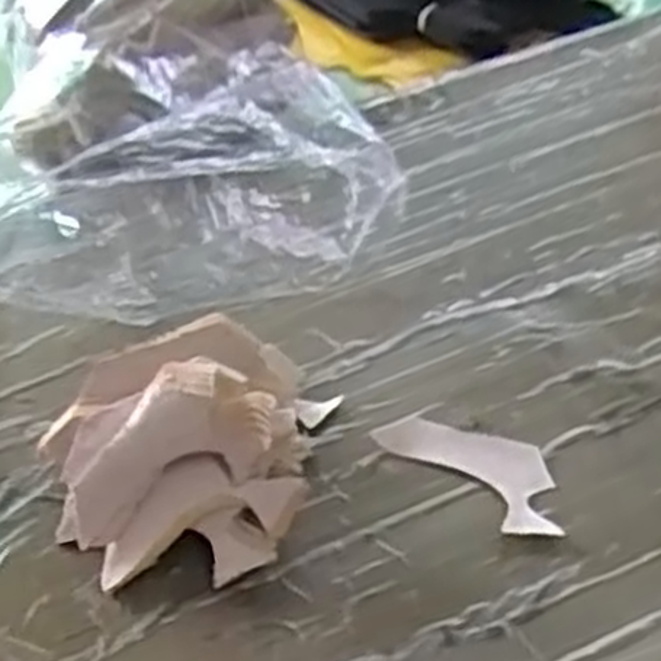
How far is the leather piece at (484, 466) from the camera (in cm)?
51.9
